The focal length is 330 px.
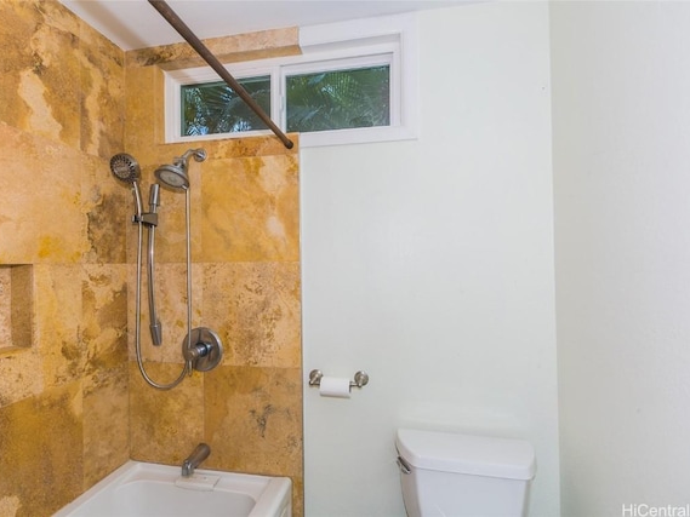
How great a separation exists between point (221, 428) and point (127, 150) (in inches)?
54.3

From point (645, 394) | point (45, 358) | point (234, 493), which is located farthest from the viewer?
point (234, 493)

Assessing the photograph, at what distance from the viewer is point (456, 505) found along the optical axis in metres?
1.18

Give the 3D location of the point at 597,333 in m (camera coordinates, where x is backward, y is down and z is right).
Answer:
(-1.05, 0.23, 0.77)

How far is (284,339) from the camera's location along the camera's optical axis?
145 cm

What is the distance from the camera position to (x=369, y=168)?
143 cm

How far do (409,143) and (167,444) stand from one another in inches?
68.5

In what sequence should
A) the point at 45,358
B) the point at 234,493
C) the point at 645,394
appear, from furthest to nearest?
the point at 234,493
the point at 45,358
the point at 645,394

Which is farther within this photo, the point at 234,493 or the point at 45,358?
the point at 234,493

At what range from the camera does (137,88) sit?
1561 millimetres

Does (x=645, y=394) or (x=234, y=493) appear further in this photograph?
(x=234, y=493)

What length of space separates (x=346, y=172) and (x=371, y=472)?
4.20 feet

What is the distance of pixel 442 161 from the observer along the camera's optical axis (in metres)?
1.38

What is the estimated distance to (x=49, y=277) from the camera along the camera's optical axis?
1.20 m

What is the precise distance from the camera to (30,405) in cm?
113

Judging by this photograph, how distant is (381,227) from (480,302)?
0.50 m

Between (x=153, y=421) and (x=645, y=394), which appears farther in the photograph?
(x=153, y=421)

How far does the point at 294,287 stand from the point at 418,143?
0.81 metres

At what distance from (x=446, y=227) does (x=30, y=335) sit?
5.27 feet

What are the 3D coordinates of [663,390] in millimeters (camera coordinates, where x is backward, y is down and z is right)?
(-771, 295, 710)

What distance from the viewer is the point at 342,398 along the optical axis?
1.44 meters

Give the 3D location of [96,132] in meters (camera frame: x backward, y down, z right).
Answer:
(-1.41, -0.55, -1.09)

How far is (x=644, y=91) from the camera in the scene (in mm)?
837
